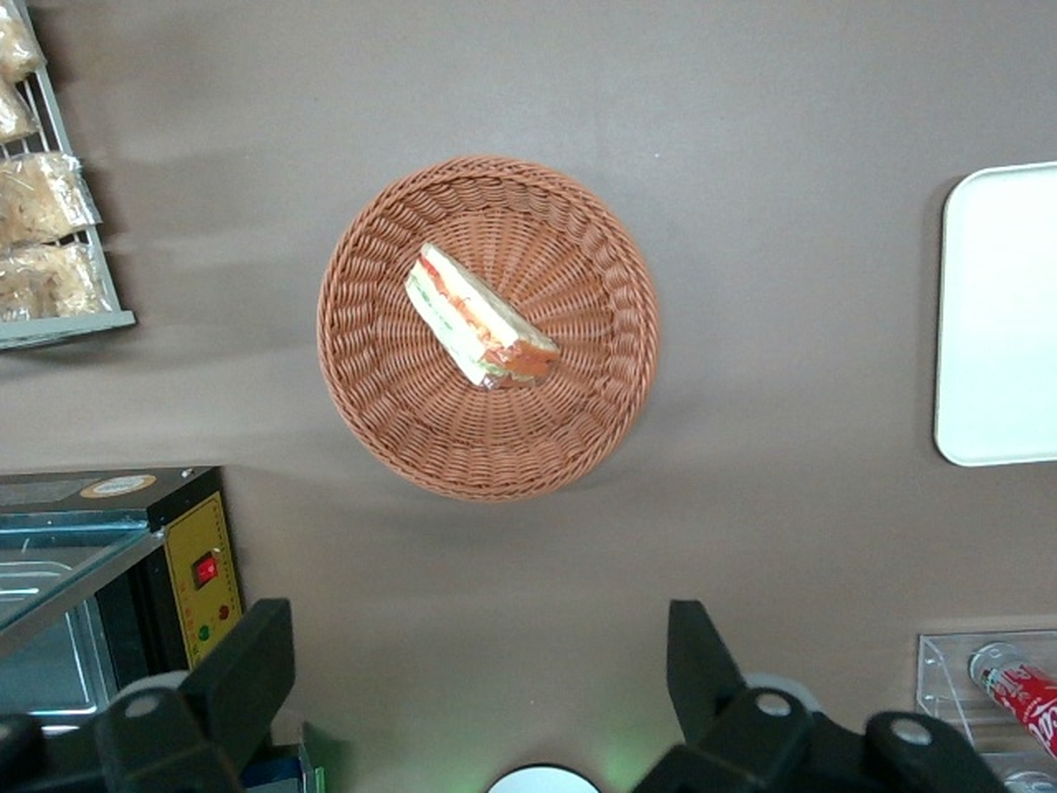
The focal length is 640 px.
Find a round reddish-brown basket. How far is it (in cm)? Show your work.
Position in the image: (379, 413)
Endpoints: (488, 157), (488, 499)
Size in the image = 499 - 157 = 342 px
Physical size: about 29.1 cm
Depth = focal length * physical size / size in the image = 640 * 29.1 / 342 = 54.5 cm
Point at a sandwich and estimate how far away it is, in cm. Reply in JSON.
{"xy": [478, 324], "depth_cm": 49.0}
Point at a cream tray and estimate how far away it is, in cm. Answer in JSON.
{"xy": [1000, 314], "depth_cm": 57.1}
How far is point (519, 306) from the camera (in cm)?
57.4
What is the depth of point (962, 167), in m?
0.547
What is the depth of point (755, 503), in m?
0.620
